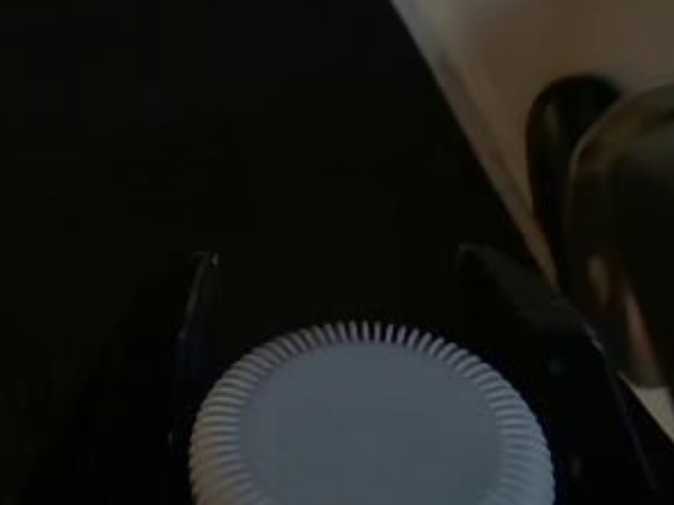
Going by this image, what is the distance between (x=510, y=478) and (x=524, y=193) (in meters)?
0.543

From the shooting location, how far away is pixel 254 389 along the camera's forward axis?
0.077 metres

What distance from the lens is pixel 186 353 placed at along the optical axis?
3.39 inches

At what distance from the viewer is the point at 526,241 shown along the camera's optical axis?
23.04 inches

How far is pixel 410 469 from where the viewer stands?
7.0cm

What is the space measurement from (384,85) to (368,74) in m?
0.012

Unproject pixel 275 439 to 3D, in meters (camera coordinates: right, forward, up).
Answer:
(-0.005, 0.072, -0.014)

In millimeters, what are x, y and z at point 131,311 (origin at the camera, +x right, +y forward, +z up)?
(-21, 93, -6)

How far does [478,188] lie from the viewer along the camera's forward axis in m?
0.565

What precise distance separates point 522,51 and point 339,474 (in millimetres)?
562

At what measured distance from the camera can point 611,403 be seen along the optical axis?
0.082 m

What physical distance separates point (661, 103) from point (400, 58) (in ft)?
0.522

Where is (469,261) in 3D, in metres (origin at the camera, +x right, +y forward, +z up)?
(0.015, 0.105, -0.001)

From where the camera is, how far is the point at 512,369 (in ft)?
0.293

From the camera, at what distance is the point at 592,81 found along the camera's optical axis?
0.597m

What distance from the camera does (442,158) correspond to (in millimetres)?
564
